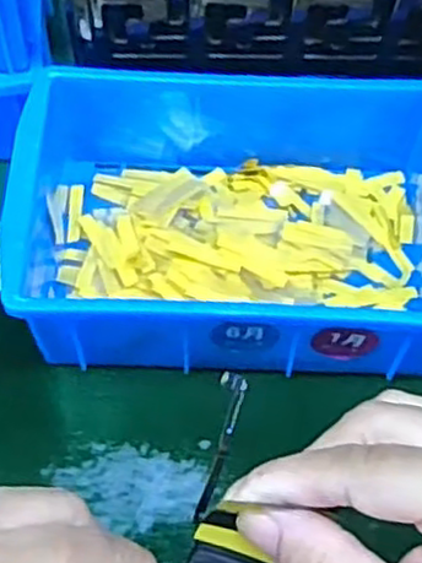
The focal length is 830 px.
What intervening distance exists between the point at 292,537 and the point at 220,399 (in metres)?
0.161

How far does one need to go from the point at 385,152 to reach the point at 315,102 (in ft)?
0.157

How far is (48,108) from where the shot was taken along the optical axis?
38.9 cm

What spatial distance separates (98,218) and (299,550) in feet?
0.786

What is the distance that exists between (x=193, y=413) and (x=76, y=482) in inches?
2.39

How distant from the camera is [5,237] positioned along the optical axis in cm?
34.8

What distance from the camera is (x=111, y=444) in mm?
365

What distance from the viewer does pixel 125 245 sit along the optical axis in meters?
0.402

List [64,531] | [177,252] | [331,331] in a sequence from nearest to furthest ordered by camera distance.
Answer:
[64,531], [331,331], [177,252]

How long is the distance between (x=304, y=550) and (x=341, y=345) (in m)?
0.152

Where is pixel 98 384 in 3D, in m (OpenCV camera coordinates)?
(-0.053, 0.048, 0.386)

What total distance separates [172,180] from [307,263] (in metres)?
0.085

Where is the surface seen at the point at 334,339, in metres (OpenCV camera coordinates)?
(0.053, 0.025, 0.355)

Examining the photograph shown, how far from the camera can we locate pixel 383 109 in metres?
0.418

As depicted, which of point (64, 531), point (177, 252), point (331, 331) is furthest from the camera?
point (177, 252)

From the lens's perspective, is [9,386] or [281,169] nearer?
[9,386]

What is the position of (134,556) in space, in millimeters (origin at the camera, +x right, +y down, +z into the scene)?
(-22, 80, 235)

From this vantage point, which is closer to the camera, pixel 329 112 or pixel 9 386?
pixel 9 386

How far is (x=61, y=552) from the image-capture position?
21.6cm

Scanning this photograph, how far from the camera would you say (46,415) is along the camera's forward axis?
373 mm

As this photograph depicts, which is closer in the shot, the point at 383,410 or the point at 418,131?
the point at 383,410

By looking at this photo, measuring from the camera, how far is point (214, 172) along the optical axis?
17.25 inches

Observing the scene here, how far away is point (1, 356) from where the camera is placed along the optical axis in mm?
390
